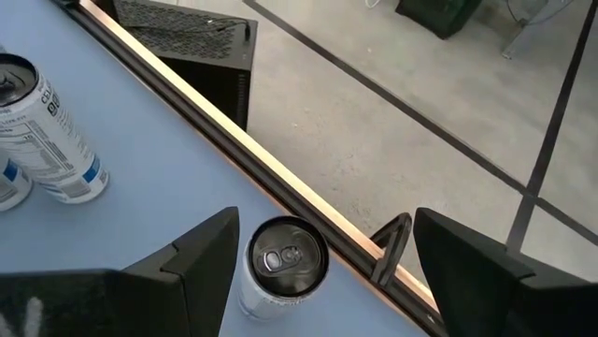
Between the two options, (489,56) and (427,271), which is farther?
(489,56)

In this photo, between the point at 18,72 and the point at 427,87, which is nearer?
the point at 18,72

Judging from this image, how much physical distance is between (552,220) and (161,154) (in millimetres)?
1910

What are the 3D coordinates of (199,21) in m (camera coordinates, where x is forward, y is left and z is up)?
(0.927, 0.323, 0.454)

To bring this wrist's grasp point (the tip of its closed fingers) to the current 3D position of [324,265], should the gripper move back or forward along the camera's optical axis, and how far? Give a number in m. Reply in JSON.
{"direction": "forward", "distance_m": 0.088}

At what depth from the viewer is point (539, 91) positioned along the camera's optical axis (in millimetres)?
2167

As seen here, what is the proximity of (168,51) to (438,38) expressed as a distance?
2.098 meters

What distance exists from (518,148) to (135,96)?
6.751 feet

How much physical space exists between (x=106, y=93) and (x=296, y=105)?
126.5 cm

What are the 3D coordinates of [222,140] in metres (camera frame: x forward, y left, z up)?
(0.393, 0.105, 0.036)

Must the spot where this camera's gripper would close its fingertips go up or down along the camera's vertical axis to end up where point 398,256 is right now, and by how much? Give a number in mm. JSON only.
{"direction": "down", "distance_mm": 77}

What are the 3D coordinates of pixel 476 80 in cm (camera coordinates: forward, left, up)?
(207.8, -119.7, 60.9)

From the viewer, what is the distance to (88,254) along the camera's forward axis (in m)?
0.306

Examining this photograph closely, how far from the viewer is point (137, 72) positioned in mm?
430

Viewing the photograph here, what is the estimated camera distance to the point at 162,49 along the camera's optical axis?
2.774 ft

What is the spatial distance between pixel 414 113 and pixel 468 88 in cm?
55.8

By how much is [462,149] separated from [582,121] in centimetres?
112.4

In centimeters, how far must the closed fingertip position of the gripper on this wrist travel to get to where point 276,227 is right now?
10.1

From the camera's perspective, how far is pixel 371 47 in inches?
80.35

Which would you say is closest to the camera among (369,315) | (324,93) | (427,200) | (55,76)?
(369,315)

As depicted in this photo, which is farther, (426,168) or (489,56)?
(489,56)

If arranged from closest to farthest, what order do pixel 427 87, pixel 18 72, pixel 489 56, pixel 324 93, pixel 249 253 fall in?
1. pixel 249 253
2. pixel 18 72
3. pixel 324 93
4. pixel 427 87
5. pixel 489 56

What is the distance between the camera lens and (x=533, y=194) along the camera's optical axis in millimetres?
1626

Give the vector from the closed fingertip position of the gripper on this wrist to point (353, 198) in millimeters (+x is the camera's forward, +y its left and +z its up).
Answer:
(1286, -220, -120)

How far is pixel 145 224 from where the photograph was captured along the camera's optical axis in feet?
1.095

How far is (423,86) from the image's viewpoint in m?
1.928

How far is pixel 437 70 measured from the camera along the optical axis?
2.049 meters
